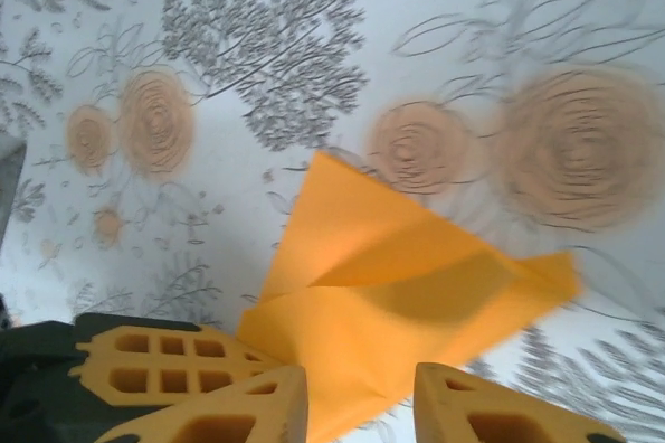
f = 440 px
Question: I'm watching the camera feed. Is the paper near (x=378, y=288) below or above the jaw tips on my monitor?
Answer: Above.

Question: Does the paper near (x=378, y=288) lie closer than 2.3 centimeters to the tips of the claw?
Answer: Nope.

